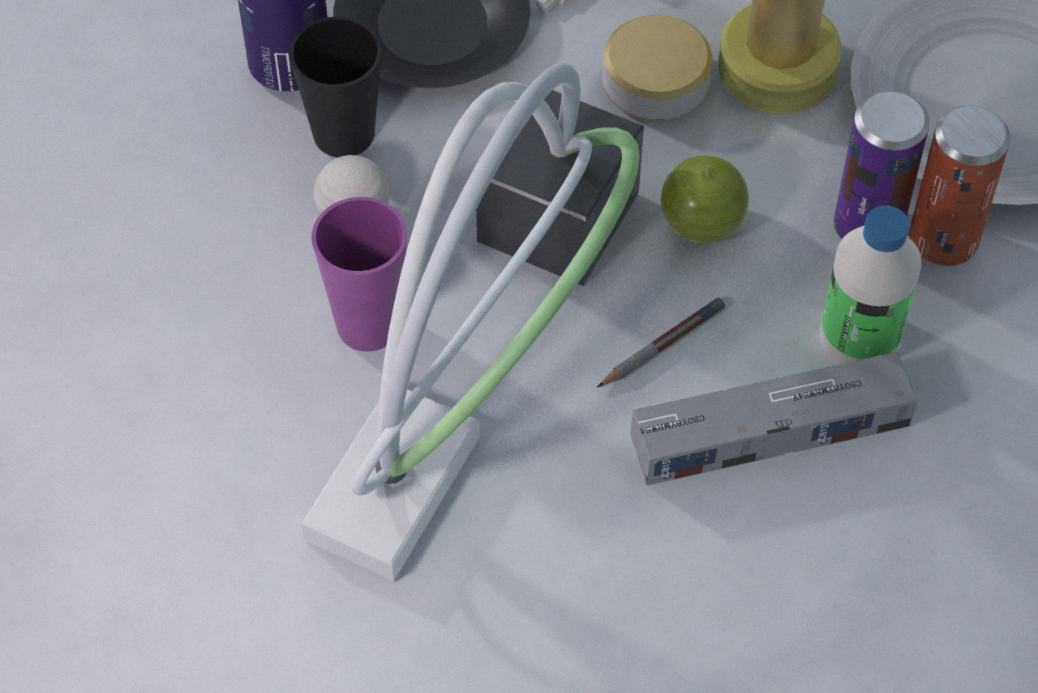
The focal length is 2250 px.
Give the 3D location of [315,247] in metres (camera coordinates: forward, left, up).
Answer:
(1.562, 0.141, 0.069)

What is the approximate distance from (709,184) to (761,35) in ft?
0.48

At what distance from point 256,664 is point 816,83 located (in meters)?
0.63

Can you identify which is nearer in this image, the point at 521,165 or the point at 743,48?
the point at 521,165

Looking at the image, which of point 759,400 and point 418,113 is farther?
point 418,113

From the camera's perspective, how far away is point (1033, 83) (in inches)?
70.18

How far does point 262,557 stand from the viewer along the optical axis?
156.0 cm

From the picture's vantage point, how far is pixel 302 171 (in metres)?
1.74

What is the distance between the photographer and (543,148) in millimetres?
1644

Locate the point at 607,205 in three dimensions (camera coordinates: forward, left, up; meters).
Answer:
(1.498, -0.059, 0.094)

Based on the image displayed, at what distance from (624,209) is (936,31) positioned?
0.31 m

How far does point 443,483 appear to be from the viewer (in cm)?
156.9

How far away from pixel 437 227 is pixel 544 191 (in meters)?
0.12

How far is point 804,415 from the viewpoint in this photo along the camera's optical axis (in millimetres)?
1580

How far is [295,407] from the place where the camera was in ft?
5.33

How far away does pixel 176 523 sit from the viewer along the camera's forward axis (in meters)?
1.57

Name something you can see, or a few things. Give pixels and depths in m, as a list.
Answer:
- box (772, 418): 1.579 m
